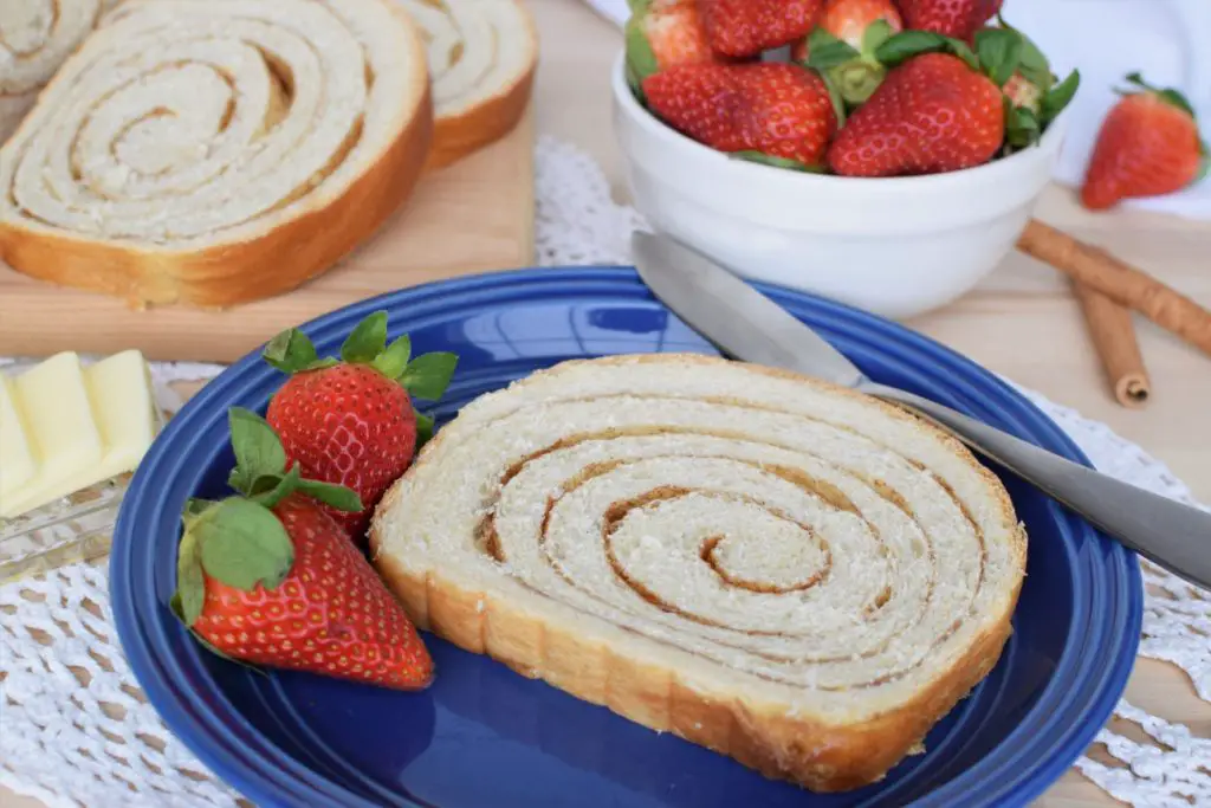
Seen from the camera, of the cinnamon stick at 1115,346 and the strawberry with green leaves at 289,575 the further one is the cinnamon stick.
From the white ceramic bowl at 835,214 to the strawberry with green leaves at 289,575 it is 6.4 inches.
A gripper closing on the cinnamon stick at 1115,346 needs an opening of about 0.4 inches.
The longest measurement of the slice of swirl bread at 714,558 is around 5.0 inches.
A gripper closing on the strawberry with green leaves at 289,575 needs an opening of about 1.5 inches.
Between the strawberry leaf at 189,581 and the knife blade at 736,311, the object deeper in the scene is the knife blade.
